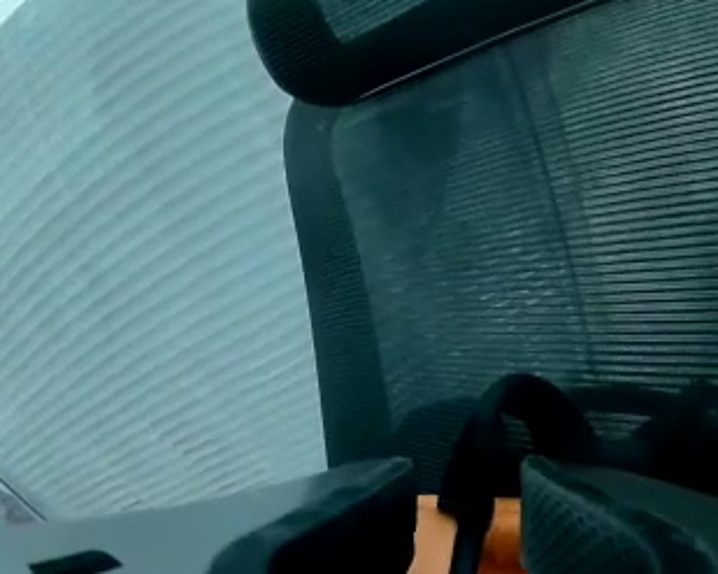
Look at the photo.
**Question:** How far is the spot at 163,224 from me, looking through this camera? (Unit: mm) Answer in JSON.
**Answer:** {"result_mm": 390}

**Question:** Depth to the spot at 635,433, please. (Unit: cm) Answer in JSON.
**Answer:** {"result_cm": 12.5}

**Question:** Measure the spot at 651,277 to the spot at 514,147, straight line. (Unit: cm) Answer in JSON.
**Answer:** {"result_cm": 10.0}

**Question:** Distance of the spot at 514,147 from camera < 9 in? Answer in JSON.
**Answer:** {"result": true}

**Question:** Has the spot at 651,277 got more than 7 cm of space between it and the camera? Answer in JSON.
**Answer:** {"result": true}

